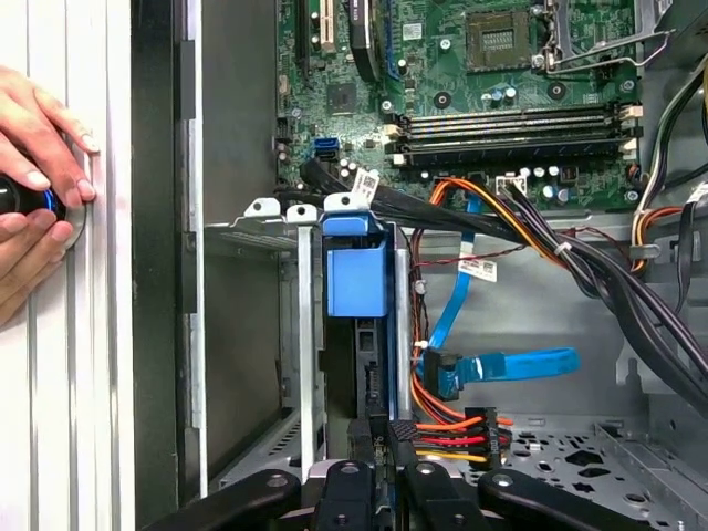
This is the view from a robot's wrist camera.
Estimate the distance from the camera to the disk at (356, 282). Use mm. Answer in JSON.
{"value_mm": 169}
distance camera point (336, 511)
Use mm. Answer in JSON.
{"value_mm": 89}
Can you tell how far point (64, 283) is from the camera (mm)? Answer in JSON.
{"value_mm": 376}
